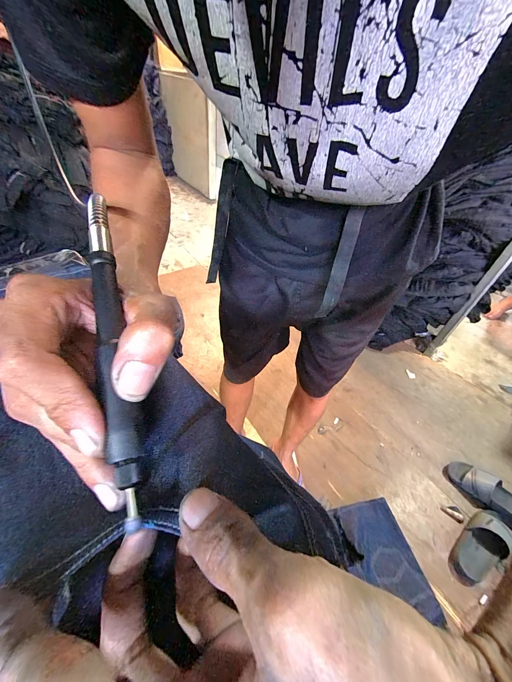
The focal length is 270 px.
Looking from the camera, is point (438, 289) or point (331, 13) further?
point (438, 289)

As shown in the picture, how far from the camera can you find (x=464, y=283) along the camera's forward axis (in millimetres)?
1240

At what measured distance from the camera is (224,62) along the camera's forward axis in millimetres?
173

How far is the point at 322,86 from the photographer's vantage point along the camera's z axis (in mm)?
171

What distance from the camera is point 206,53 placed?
0.17 m

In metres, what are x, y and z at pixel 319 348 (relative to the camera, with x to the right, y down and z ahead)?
(0.138, 0.016, 0.584)

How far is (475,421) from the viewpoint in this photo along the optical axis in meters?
1.23

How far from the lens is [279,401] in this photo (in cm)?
130.1

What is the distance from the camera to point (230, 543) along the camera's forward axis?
94mm

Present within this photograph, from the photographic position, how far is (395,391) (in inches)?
53.59

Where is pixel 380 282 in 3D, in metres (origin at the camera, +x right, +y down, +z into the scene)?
(0.212, -0.100, 0.459)

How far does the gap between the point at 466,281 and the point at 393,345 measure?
1.624 feet

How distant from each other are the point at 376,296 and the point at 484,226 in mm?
1046

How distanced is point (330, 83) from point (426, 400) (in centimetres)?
147.0

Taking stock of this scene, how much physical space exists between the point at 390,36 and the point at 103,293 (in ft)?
0.70

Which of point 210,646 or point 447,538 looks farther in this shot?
point 447,538

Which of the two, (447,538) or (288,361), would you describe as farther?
(288,361)

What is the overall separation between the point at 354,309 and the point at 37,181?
171.0 centimetres

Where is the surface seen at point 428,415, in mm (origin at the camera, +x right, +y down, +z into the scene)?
(801, 346, 1250)

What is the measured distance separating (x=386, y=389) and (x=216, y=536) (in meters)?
1.45

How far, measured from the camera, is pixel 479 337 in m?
1.75

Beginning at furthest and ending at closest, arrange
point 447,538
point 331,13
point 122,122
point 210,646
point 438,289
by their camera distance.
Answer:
point 438,289, point 447,538, point 122,122, point 331,13, point 210,646

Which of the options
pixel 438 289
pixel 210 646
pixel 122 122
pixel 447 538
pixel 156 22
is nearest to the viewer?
pixel 210 646
